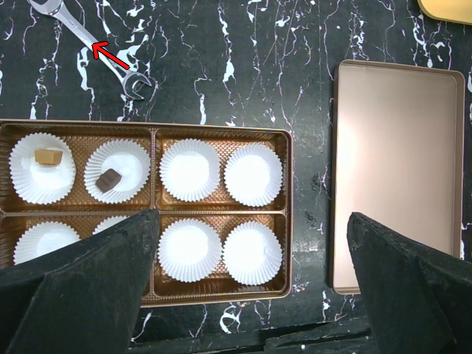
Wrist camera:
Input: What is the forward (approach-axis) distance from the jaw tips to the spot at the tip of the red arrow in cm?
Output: 29.0
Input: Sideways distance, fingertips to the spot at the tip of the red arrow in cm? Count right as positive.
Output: -19.5
